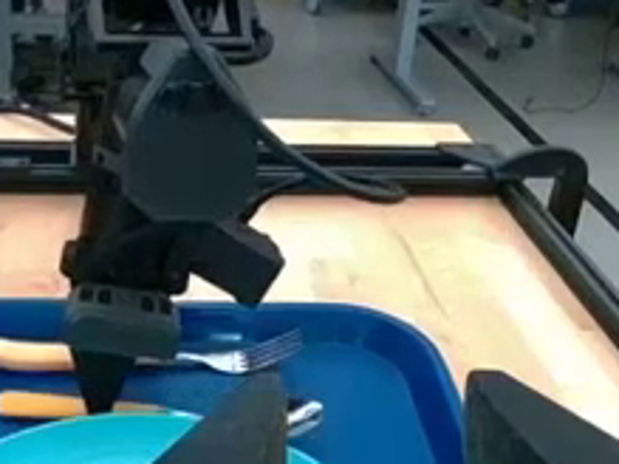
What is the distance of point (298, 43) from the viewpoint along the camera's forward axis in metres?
3.807

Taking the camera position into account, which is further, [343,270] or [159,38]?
[343,270]

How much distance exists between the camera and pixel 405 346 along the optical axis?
1.948 ft

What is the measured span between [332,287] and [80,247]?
0.243 m

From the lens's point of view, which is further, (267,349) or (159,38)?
(267,349)

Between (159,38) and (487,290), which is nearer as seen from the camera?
(159,38)

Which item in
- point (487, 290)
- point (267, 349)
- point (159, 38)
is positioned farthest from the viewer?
point (487, 290)

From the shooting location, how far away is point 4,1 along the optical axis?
2.689 metres

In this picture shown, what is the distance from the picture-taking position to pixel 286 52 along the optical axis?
3.719 metres

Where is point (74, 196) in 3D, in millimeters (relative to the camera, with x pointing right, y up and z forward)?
(-198, 29, 759)

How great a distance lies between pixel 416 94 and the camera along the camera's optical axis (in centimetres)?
337.8

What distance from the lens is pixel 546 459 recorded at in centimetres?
8.0

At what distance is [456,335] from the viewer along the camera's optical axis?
0.639 meters

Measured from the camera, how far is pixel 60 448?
465 millimetres

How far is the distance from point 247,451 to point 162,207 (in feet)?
1.046

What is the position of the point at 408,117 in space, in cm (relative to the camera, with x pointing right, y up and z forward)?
(34.3, 40.0, 321.9)

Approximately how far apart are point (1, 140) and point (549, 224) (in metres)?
0.487

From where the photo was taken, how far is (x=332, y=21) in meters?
4.145

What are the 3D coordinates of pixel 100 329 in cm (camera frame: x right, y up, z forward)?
(-9.8, -4.6, 42.3)

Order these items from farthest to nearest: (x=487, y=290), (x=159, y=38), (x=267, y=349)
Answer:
1. (x=487, y=290)
2. (x=267, y=349)
3. (x=159, y=38)

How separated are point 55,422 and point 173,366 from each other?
118mm

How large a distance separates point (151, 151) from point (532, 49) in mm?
3911

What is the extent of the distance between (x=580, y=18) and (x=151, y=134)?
429.8 centimetres
